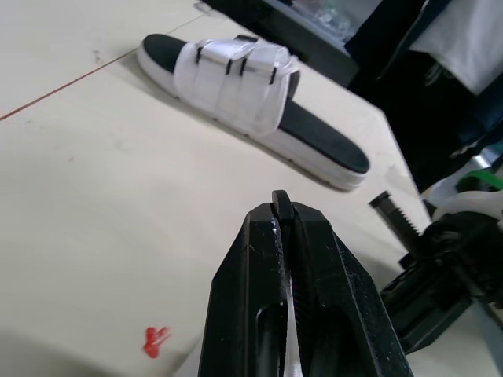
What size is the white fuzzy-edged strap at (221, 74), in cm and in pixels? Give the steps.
Real span ≈ 10.1 cm
Edge pixels: (177, 60), (286, 96)
Span in pixels = sqrt((286 - 177)^2 + (96 - 60)^2) = 115 px
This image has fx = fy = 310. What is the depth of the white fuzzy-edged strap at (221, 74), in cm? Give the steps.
Distance = focal length * real span / span in pixels = 310 * 10.1 / 115 = 27.2 cm
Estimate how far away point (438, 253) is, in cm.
17.0
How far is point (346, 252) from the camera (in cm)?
7.4
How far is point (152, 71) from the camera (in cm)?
28.0
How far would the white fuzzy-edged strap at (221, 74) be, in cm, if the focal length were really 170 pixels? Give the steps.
Distance = focal length * real span / span in pixels = 170 * 10.1 / 115 = 14.9 cm
